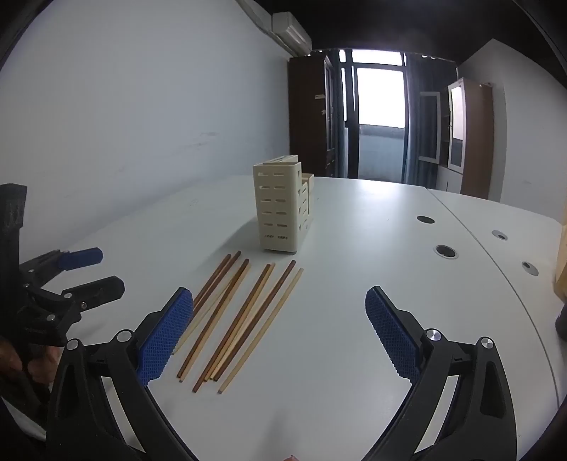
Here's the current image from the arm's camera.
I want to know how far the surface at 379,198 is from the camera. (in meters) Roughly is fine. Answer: 0.7 m from the camera.
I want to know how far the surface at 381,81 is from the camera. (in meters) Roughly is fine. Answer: 2.4 m from the camera.
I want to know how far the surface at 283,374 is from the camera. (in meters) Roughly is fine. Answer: 0.2 m from the camera.
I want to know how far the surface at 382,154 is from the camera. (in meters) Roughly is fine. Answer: 2.9 m from the camera.
